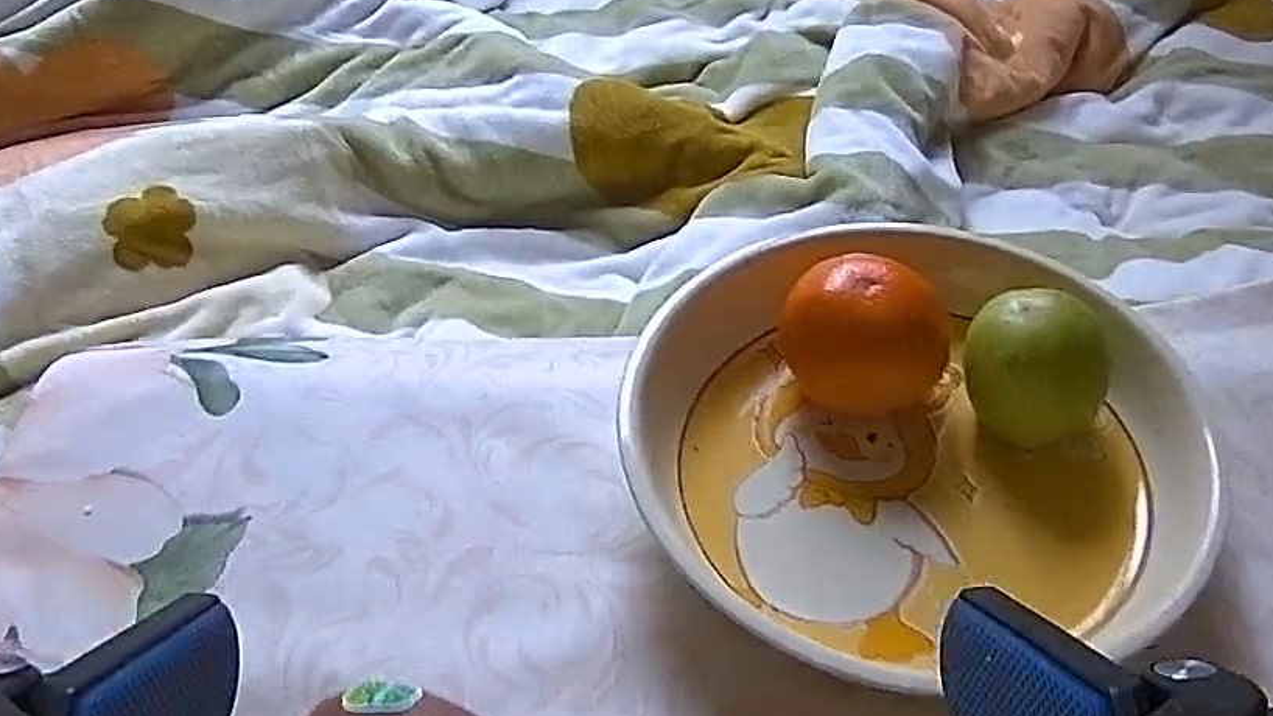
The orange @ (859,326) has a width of 6 centimetres.
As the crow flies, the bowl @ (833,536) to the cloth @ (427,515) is 13 centimetres.
